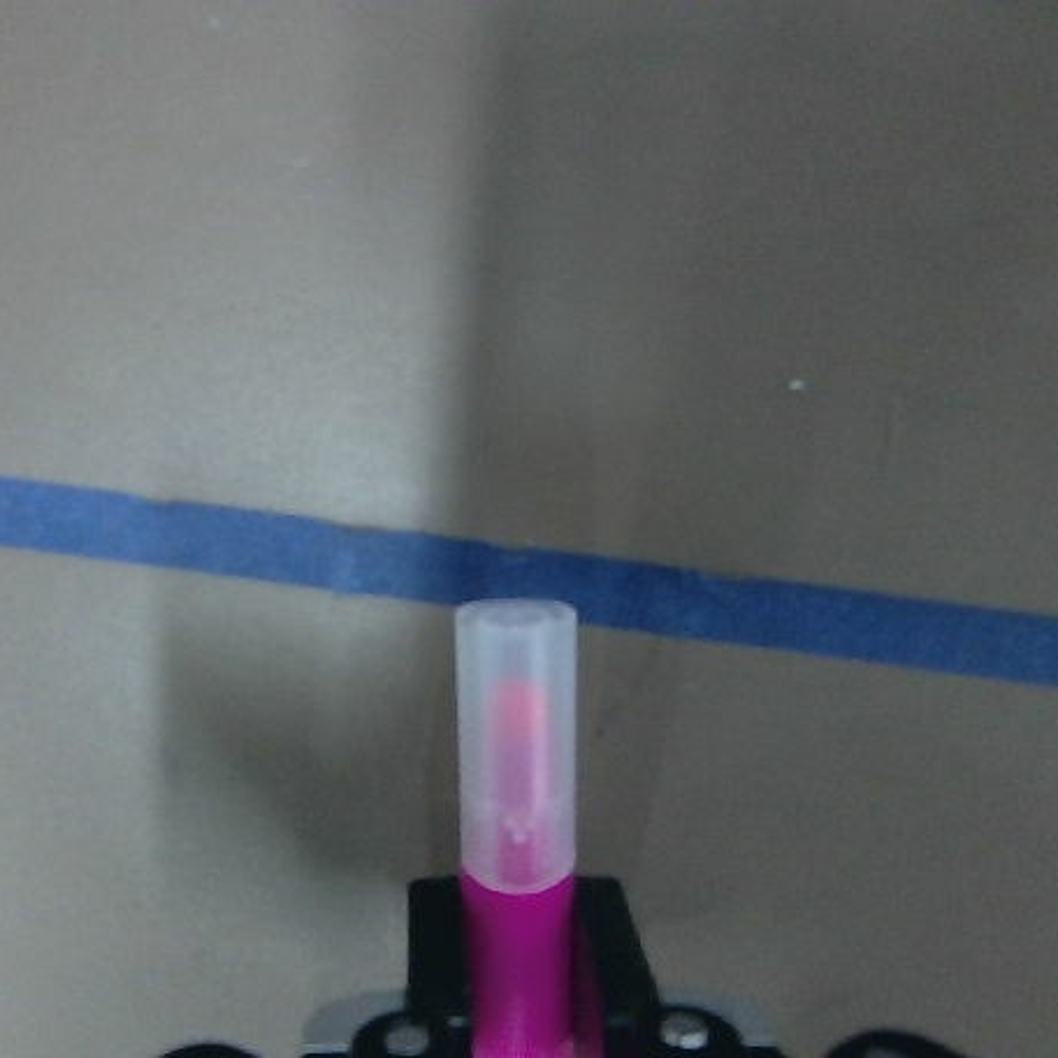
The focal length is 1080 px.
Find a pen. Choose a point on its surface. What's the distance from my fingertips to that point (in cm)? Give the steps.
Where the fingertips would meet: pixel (514, 947), depth ≈ 16.0 cm
Pen: pixel (513, 643), depth ≈ 13.5 cm
Forward = object depth - fingertip depth = 13.5 - 16.0 = -2.5 cm
Right of the fingertips ≈ -0.2 cm
Down from the fingertips ≈ -4.7 cm
Distance = √(forward² + right² + down²) = √((-2.5)² + (-0.2)² + (-4.7)²) = 5.3 cm
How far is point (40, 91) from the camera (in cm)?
13.8
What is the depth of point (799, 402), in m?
0.143
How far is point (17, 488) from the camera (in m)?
0.149
